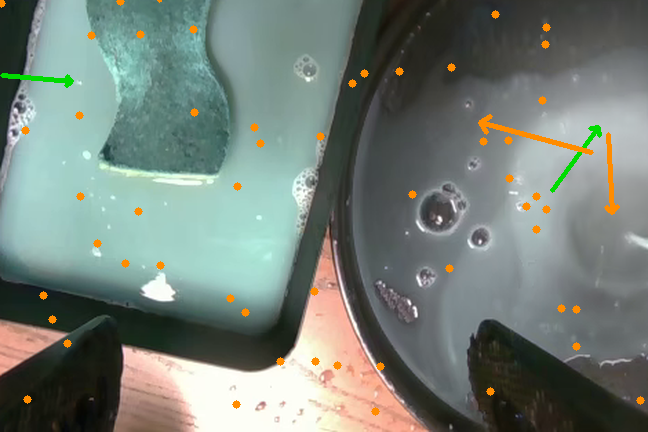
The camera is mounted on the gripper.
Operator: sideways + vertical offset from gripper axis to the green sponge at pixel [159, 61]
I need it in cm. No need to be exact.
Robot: Left: 7 centimeters; up: 3 centimeters
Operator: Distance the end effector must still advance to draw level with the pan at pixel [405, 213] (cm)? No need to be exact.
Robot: Approximately 17 centimeters
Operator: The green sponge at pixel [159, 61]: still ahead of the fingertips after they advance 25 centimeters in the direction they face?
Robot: No
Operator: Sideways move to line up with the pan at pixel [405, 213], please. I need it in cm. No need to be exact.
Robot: Right: 7 centimeters
